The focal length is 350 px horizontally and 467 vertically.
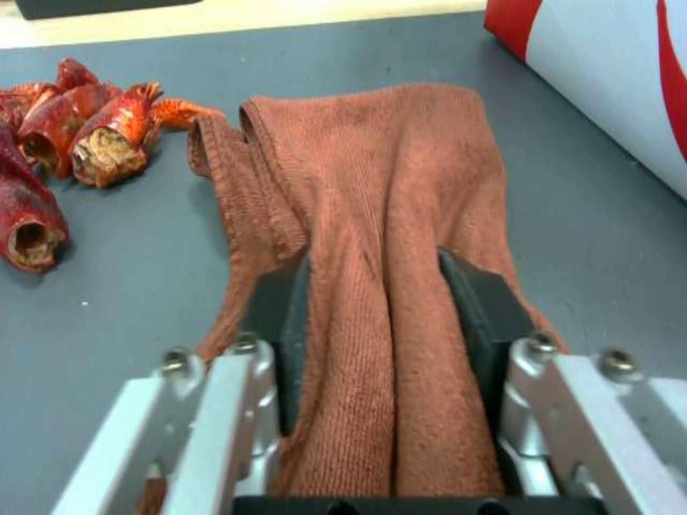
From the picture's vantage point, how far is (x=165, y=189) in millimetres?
174

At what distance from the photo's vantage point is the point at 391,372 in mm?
96

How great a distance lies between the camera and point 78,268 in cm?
14.3

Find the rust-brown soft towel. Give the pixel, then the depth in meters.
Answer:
(373, 179), 0.141 meters

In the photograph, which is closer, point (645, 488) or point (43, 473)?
point (645, 488)

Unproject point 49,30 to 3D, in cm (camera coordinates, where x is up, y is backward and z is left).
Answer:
(18.2, -36.9, 31.5)

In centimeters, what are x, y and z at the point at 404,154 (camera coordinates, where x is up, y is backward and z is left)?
(3.2, -14.3, -2.4)

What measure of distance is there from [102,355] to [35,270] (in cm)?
5.6

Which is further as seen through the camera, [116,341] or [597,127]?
[597,127]

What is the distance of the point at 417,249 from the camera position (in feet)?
0.38

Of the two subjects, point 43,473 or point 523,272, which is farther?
point 523,272

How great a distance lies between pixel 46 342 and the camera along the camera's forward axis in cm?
12.1

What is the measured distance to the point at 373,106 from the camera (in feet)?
0.54

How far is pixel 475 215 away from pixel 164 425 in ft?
0.38

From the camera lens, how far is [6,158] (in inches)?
5.96

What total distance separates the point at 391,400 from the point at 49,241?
0.492ft

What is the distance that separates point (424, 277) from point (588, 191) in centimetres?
10.6

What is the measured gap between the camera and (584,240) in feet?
0.47
